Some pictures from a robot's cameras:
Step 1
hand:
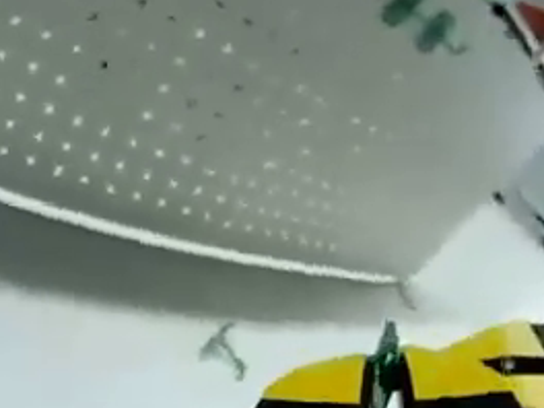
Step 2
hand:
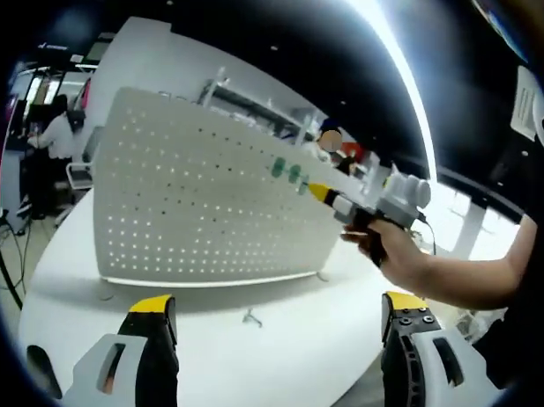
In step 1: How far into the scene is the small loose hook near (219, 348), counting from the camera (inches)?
It's 15.0 inches away.
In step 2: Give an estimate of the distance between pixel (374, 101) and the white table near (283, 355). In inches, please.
Around 143.8 inches.
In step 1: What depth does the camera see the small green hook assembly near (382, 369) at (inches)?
It's about 4.2 inches away.
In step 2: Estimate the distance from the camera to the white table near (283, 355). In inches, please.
Estimated at 10.8 inches.
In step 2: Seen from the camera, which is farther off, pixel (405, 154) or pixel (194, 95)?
pixel (405, 154)
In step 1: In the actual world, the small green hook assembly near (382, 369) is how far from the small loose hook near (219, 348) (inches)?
Approximately 11.7 inches.
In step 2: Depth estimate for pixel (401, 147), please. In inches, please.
Roughly 145.4 inches from the viewpoint.
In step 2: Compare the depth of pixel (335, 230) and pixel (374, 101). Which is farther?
It's pixel (374, 101).
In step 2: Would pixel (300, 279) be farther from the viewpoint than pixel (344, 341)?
Yes.
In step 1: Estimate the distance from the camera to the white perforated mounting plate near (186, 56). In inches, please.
The white perforated mounting plate near (186, 56) sits about 12.1 inches away.
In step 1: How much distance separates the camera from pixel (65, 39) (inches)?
It's 10.5 inches away.
